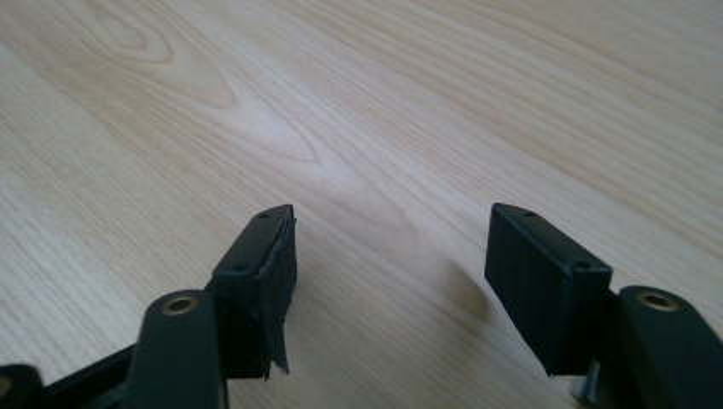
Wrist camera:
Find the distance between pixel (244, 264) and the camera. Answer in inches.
Maybe 2.6 inches.
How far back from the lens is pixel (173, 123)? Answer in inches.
Pixel (173, 123) sits about 5.4 inches away.
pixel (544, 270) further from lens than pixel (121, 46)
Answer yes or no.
no
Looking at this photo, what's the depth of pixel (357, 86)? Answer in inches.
I'd estimate 6.0 inches.
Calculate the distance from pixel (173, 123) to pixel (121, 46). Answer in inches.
Close to 1.9 inches.
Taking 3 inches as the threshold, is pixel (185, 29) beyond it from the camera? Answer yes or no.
yes
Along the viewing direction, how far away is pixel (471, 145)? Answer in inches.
Estimated at 5.5 inches.
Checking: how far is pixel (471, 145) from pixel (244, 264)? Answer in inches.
Around 4.0 inches.
